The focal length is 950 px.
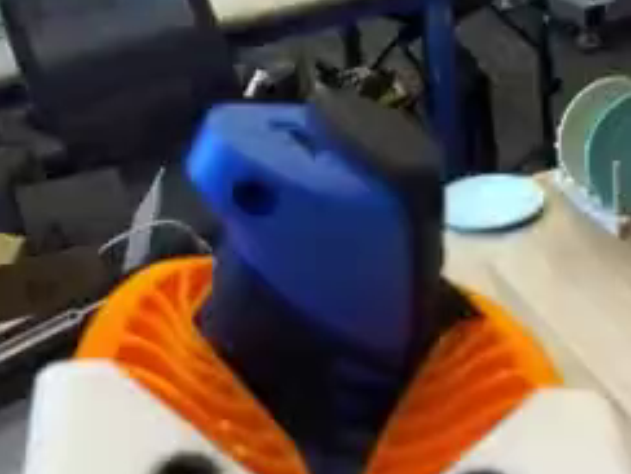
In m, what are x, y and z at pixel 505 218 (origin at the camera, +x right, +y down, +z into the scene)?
(0.189, -0.018, 0.940)

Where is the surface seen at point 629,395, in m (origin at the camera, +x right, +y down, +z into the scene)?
(0.230, 0.116, 0.690)

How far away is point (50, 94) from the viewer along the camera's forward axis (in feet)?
6.19

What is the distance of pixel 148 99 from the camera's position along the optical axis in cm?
192.2

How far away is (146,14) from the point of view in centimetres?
194.3

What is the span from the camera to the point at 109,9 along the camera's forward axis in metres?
1.93

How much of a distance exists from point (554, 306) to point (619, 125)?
188 mm

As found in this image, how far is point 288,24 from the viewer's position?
2.04 m

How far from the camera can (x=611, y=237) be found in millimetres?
890

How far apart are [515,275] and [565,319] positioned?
0.08 meters

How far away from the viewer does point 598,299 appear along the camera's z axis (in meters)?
0.80

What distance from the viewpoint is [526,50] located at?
3668 millimetres

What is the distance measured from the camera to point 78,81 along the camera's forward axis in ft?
6.24

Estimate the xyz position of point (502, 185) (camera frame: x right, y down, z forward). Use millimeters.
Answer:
(199, -55, 1001)
